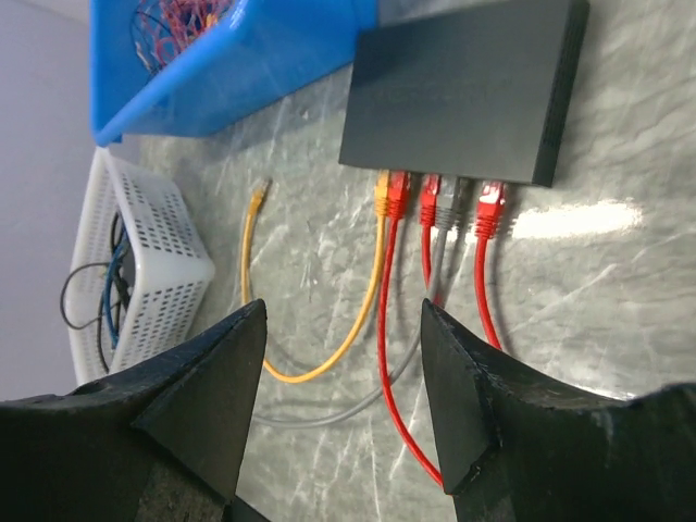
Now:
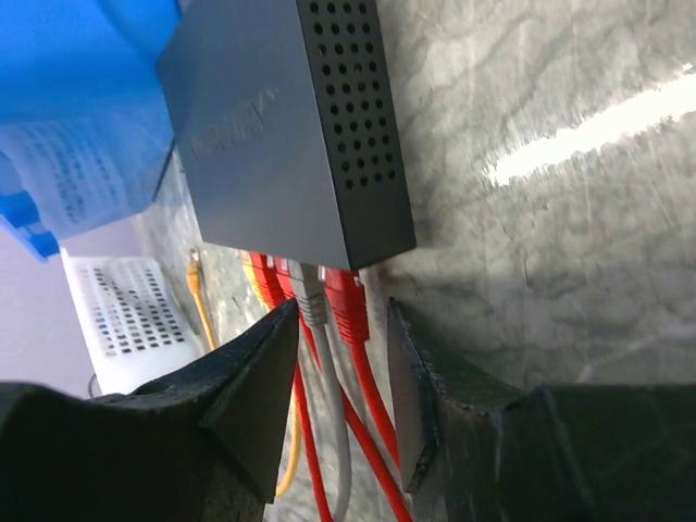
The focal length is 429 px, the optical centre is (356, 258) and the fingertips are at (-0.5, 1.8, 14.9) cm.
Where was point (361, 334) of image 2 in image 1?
[493, 233]
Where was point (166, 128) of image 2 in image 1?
[302, 78]
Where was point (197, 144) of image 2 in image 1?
[384, 94]
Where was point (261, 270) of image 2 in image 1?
[399, 189]
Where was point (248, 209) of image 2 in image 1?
[436, 142]
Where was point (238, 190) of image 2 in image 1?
[431, 129]
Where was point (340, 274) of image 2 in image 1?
[499, 192]
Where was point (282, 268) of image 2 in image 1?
[432, 187]
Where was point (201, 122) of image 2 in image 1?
[400, 82]
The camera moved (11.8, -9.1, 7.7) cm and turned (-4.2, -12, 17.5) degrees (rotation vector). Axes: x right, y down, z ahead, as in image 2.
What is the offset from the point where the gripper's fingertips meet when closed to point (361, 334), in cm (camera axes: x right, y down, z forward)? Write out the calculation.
In image 1: (493, 233)
Lens distortion: small
With the camera's turn undone = (493, 233) rotated by (4.2, 12, -17.5) degrees = (580, 139)
Shift in x = 580 - 361 = 219 px
Pixels from centre = 580 - 356 = 224 px
Depth = (focal length * move right - pixels from centre * move ahead) / shift = (429 * 11.8 - 224 * 7.7) / 219 = (5062.2 - 1724.8) / 219 = 3337.4 / 219 = 15.2 cm
Right of the camera = (x - centre x) * depth / focal length = (361 - 356) * 15.2 / 429 = 0.2 cm
Down from the camera = (y - centre y) * depth / focal length = (334 - 258) * 15.2 / 429 = 2.7 cm
From the fingertips = (right, down, depth) - fingertips = (0.2, 2.7, 15.2) - (-0.5, 1.8, 14.9) = (0.7, 0.9, 0.3) cm
Between the fingers? yes
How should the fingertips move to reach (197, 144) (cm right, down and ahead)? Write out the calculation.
In image 1: (384, 94)
Lens distortion: small
With the camera's turn undone = (384, 94) rotated by (4.2, 12, -17.5) degrees = (418, 38)
Shift in x = 418 - 197 = 221 px
Pixels from centre = 418 - 356 = 62 px
Depth = (focal length * move right - pixels from centre * move ahead) / shift = (429 * 11.8 - 62 * 7.7) / 221 = (5062.2 - 477.4) / 221 = 4584.8 / 221 = 20.7 cm
Right of the camera = (x - centre x) * depth / focal length = (197 - 356) * 20.7 / 429 = -7.7 cm
Down from the camera = (y - centre y) * depth / focal length = (144 - 258) * 20.7 / 429 = -5.5 cm
From the fingertips = (right, down, depth) - fingertips = (-7.7, -5.5, 20.7) - (-0.5, 1.8, 14.9) = (-7.2, -7.3, 5.8) cm
Between the fingers? no
